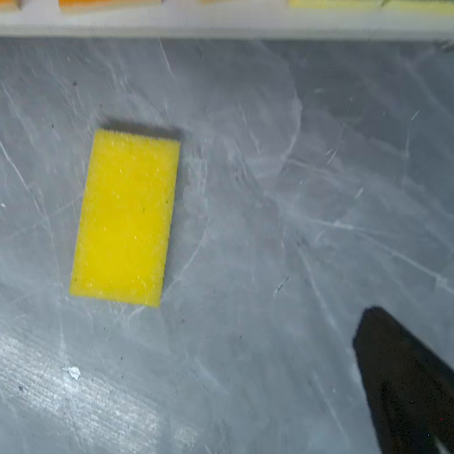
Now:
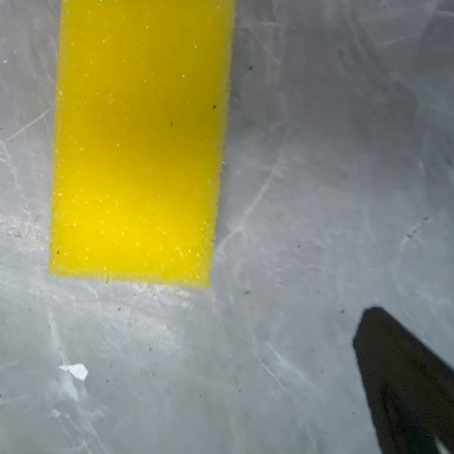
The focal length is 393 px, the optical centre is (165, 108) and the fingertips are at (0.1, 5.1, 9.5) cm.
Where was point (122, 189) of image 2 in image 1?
[114, 245]
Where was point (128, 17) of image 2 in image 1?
[125, 151]
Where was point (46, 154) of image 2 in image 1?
[72, 224]
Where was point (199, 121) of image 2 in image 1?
[158, 209]
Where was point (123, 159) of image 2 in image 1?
[116, 227]
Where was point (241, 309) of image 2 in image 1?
[179, 332]
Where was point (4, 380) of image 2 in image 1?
[26, 375]
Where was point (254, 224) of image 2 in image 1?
[188, 276]
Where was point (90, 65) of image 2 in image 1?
[103, 175]
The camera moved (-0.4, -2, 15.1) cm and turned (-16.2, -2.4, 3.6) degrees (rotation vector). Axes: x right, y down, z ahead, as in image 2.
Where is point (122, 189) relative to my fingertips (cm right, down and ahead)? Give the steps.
In image 1: (114, 245)
Lens distortion: small, but non-square pixels can throw off triangulation
Depth by eye: about 16.4 cm
Right of the camera: about -1.8 cm
Down from the camera: about 3.1 cm
Offset = (right, down, depth) - fingertips = (-1.8, 3.1, 16.4) - (0.1, 5.1, 9.5) = (-1.9, -2.0, 6.9) cm
Between the fingers? no
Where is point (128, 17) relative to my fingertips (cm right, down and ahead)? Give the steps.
In image 1: (125, 151)
Lens distortion: small, but non-square pixels can throw off triangulation
Depth by eye: about 15.7 cm
Right of the camera: about -1.5 cm
Down from the camera: about -3.4 cm
Offset = (right, down, depth) - fingertips = (-1.5, -3.4, 15.7) - (0.1, 5.1, 9.5) = (-1.6, -8.5, 6.2) cm
Between the fingers? no
